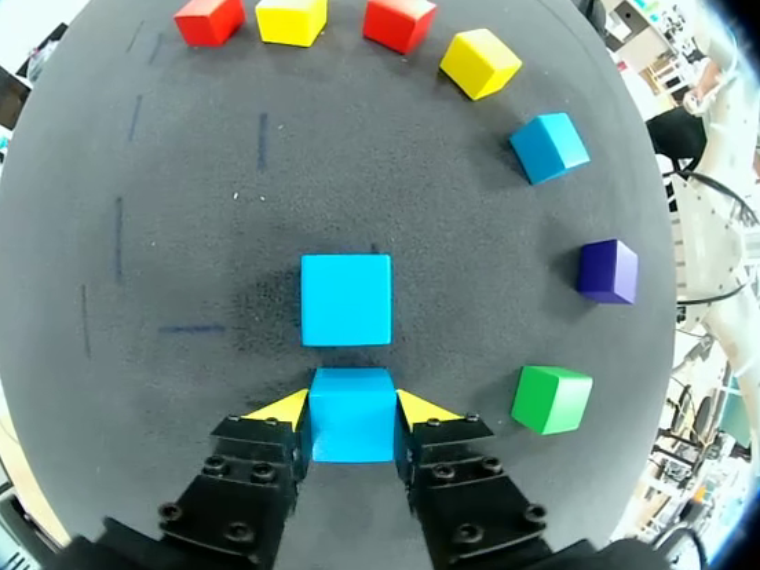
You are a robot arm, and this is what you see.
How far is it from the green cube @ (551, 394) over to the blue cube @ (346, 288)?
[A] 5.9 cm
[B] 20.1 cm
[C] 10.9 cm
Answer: C
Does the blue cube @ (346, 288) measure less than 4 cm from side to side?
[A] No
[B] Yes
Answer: B
